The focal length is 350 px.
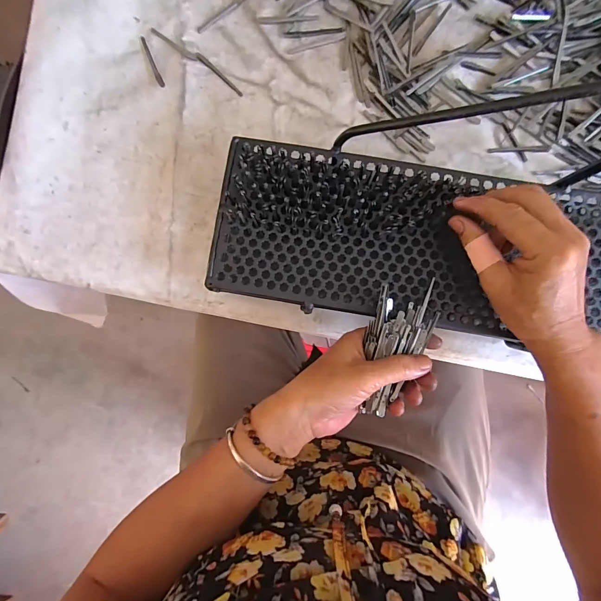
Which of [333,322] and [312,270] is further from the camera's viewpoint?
[333,322]

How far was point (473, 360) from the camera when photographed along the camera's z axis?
0.37 meters

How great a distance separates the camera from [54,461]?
100.4 centimetres

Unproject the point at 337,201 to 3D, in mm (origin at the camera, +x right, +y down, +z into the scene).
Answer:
(34, -90, 316)

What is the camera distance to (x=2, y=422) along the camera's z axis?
1.02 m

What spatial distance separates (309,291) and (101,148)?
298 mm

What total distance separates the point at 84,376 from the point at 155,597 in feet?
3.01

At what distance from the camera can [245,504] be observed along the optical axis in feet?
0.92

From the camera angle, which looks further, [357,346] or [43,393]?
[43,393]

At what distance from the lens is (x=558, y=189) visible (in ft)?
1.02

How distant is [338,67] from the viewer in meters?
0.39

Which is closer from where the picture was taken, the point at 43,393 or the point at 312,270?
the point at 312,270

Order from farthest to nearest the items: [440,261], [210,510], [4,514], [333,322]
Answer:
[4,514]
[333,322]
[440,261]
[210,510]

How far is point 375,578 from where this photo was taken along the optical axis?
0.707ft

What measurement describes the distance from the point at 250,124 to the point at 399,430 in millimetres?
386

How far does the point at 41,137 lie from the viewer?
0.39 m

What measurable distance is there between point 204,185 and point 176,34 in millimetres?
178

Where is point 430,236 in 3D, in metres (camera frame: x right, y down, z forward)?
(0.118, -0.058, 0.314)

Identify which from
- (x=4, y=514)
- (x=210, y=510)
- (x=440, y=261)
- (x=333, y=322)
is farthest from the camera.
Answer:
(x=4, y=514)

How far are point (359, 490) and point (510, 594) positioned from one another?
0.77 metres

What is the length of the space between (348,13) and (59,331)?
3.414 ft

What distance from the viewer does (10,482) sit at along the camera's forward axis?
39.50 inches

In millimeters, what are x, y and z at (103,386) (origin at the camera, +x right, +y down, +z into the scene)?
(-578, 251, 1017)
